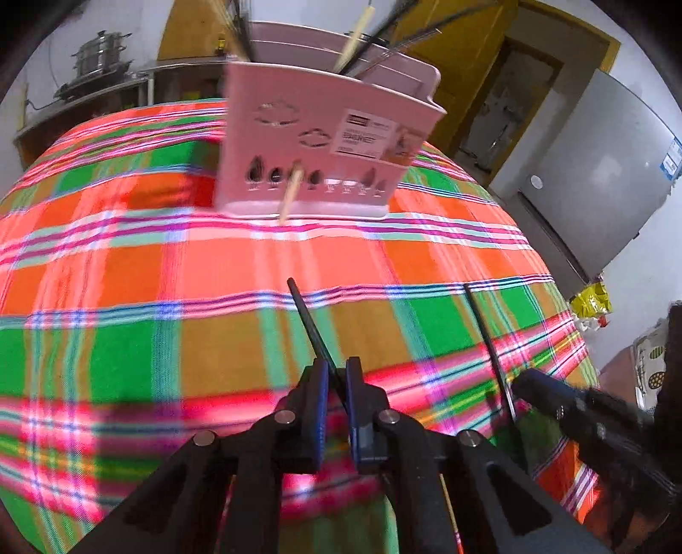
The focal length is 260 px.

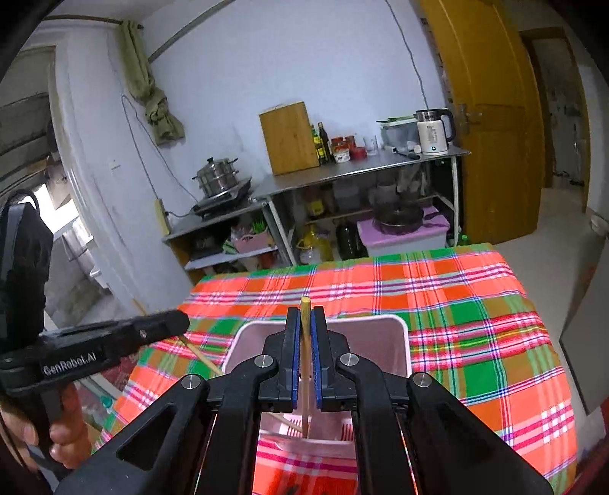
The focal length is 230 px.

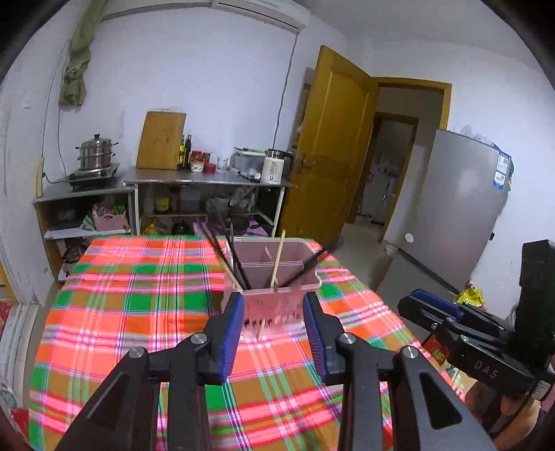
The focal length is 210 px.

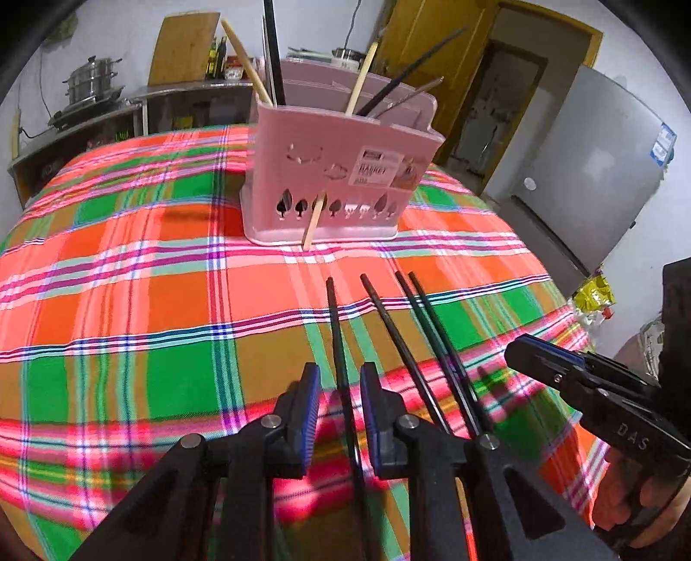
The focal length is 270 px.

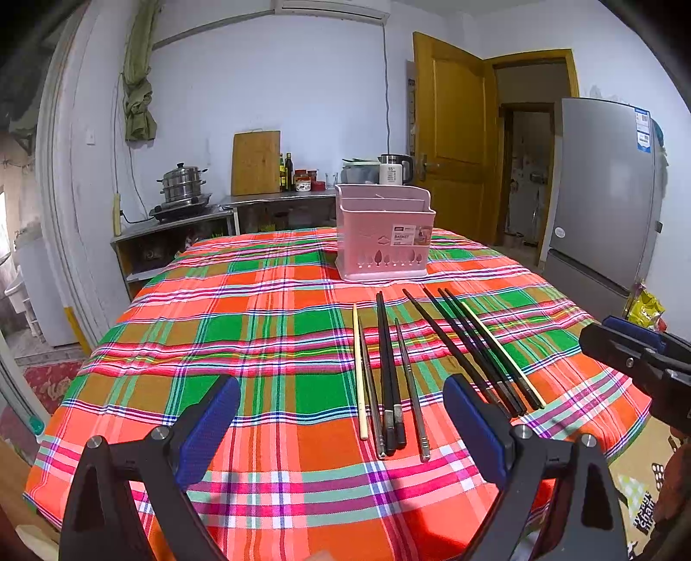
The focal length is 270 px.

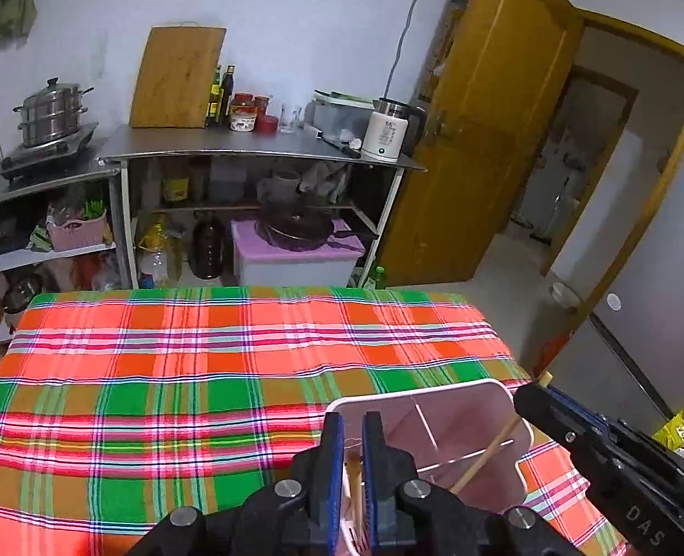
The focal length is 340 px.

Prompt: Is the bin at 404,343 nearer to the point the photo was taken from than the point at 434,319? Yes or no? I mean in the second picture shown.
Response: Yes.

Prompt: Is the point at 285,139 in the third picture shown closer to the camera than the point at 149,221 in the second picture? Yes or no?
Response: No.

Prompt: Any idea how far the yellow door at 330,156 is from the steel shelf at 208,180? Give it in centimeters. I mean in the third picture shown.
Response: 107.6 centimeters.

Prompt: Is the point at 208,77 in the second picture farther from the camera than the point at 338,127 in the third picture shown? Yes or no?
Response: No.

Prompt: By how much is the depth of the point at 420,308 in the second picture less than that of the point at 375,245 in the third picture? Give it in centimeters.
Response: 256.4 centimeters.

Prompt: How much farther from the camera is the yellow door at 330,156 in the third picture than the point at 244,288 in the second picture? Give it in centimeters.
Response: 118.4 centimeters.

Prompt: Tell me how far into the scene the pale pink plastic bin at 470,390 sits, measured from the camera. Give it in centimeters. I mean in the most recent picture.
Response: 23.0 centimeters.

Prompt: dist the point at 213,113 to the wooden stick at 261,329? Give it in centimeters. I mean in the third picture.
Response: 163.5 centimeters.

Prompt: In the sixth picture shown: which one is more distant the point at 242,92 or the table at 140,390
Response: The point at 242,92.

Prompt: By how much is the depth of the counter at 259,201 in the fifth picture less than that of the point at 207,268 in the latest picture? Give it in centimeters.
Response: 30.0 centimeters.

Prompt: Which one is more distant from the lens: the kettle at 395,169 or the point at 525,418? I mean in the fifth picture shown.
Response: The kettle at 395,169.

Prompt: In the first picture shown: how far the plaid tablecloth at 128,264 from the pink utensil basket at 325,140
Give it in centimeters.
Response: 14.5 centimeters.

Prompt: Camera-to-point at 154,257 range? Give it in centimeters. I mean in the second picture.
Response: 122.6 centimeters.

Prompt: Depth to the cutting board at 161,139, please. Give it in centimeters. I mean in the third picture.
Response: 126.7 centimeters.

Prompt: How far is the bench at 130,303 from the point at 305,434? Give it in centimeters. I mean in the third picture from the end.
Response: 14.6 centimeters.

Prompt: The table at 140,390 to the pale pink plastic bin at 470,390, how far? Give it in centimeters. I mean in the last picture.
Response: 31.4 centimeters.

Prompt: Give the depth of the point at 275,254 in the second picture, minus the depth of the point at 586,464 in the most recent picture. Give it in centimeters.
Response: 143.8 centimeters.

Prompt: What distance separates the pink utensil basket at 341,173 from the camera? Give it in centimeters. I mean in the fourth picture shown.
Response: 17.7 centimeters.

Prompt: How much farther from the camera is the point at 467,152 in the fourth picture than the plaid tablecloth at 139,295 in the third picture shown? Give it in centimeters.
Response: 265.2 centimeters.

